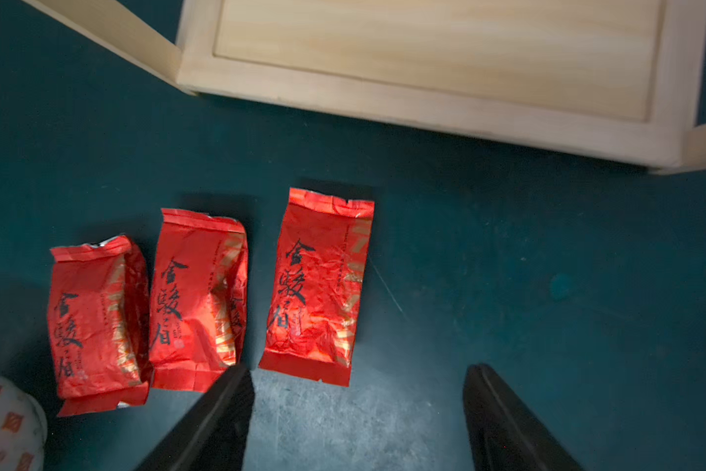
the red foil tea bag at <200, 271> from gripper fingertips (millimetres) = 138
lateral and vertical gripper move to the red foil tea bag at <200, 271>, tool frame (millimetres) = left 91 / down 37
